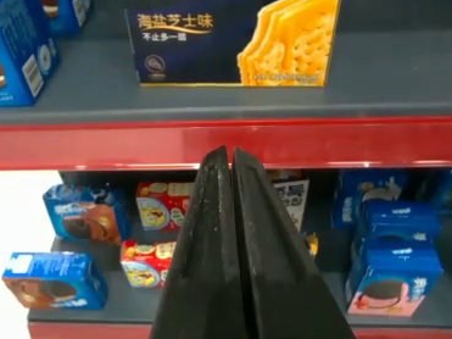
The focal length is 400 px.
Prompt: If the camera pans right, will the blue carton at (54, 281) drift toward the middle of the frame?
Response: no

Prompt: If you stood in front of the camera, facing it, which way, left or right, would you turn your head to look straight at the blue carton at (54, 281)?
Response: right

